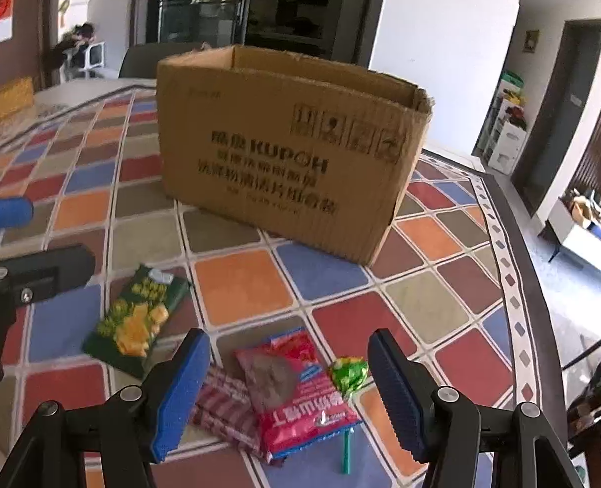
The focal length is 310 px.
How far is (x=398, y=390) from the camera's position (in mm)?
82

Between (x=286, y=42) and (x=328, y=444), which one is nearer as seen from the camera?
(x=328, y=444)

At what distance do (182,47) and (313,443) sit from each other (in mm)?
1096

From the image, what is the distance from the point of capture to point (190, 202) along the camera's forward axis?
300 mm

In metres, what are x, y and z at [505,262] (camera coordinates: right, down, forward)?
(0.261, 0.022, 0.326)

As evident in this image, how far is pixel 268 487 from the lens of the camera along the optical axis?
0.417 ft

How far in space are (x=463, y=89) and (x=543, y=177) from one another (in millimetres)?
1937

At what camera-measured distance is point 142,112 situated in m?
0.52

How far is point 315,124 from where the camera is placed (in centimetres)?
20.5

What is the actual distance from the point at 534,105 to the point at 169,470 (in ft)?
12.69

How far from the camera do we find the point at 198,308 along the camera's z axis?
21.4cm

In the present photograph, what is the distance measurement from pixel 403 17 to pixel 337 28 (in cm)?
42.3

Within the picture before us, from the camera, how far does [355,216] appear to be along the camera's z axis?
0.798 ft

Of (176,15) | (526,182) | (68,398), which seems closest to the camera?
(68,398)

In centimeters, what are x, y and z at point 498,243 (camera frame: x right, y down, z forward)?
(27.1, -0.3, 35.7)

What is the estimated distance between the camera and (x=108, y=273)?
219 millimetres

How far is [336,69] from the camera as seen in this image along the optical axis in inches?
11.75

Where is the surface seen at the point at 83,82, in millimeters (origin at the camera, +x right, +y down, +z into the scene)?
(-764, -584, 774)

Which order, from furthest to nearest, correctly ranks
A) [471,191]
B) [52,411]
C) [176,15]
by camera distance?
1. [176,15]
2. [471,191]
3. [52,411]

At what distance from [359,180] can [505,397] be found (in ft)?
0.71

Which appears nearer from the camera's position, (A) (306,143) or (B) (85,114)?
(A) (306,143)

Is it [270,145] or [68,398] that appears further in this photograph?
[270,145]

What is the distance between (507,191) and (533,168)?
0.52 metres
